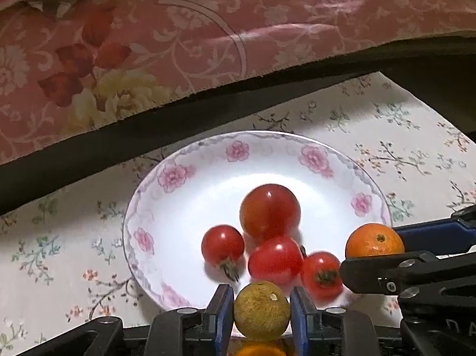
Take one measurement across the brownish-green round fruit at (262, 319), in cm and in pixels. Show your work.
True size ≈ 2.6 cm
Edges: (262, 281), (262, 342)
Apparent size = 342 − 281 = 61 px
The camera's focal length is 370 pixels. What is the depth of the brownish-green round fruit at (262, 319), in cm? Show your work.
Distance = focal length × true size ÷ apparent size = 370 × 2.6 ÷ 61 = 15.8 cm
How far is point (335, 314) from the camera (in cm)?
11.4
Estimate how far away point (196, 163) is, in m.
0.295
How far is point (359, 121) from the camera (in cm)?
38.1
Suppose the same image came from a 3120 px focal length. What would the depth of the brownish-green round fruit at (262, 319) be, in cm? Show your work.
Distance = focal length × true size ÷ apparent size = 3120 × 2.6 ÷ 61 = 133.0 cm
